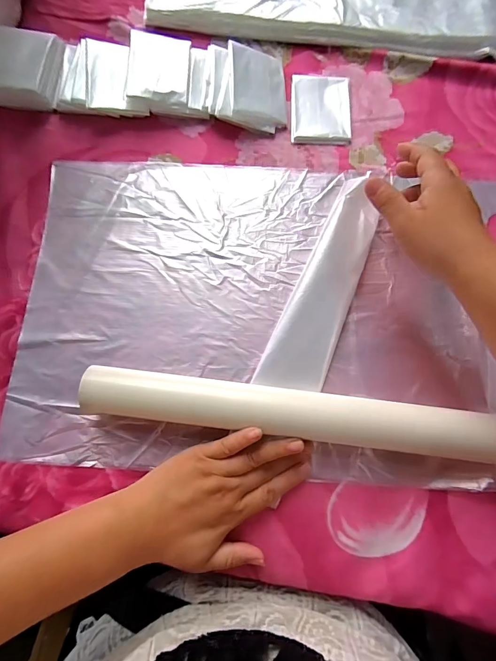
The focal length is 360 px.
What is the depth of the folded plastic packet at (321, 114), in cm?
39.3
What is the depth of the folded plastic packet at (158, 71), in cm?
38.8
